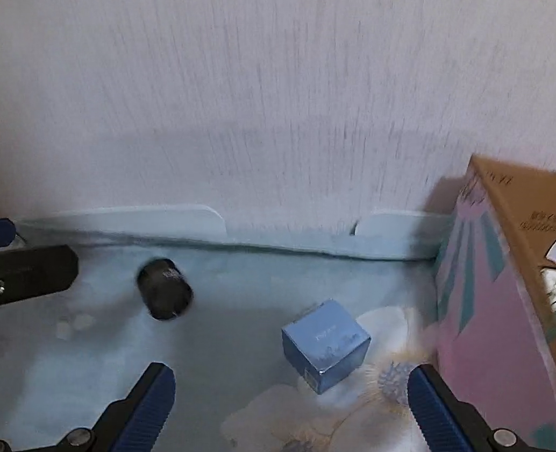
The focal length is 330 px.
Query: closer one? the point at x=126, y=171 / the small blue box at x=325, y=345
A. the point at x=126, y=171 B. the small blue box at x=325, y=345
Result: B.
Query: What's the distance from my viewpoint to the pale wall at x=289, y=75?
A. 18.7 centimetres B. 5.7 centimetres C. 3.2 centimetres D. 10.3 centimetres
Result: A.
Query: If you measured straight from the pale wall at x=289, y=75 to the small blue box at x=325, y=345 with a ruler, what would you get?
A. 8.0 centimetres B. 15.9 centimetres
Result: B.
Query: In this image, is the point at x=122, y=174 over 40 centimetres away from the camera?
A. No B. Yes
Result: A.
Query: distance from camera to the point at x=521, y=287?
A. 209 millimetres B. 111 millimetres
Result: B.
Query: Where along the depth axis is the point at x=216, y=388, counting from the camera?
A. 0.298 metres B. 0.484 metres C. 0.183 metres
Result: C.
